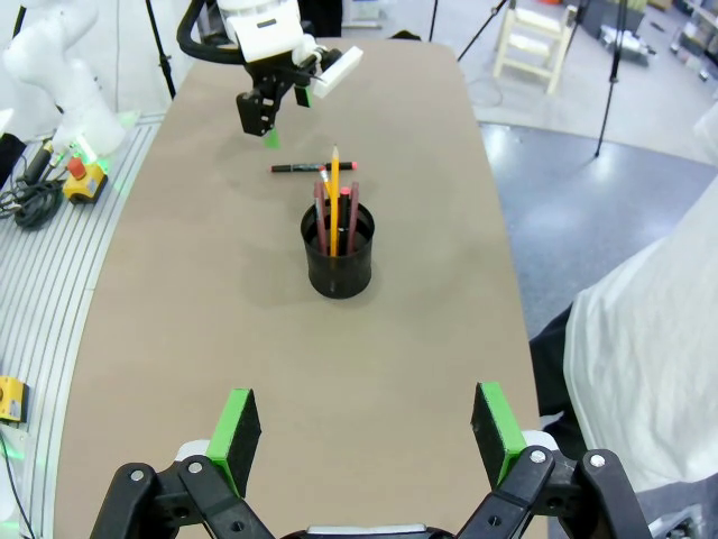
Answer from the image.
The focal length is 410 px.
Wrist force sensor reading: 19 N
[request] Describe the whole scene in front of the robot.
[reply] A black cup holding a yellow pencil and several pens or sticks stands on a brown tabletop, with a black marker lying behind it. Green-padded gripper fingers reach in from the bottom edge, and another robot arm hangs over the far end of the table. Around the table are black stands, a white step stool and a person in white clothing on the right.
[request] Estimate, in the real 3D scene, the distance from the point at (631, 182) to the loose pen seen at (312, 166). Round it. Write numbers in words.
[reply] Two hundred twenty centimetres
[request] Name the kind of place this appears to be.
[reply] It looks like a robotics lab or workshop.
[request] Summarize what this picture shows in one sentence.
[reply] A robot gripper is open over a brown table where a black cup of writing tools stands near a loose marker, with another robot arm at the far end.
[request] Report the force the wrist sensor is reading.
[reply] The wrist force sensor reads 19 N.
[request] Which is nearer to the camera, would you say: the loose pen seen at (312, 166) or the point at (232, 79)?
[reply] The loose pen seen at (312, 166)
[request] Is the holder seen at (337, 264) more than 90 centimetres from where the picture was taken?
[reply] No
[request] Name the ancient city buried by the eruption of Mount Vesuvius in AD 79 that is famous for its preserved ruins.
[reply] Pompeii
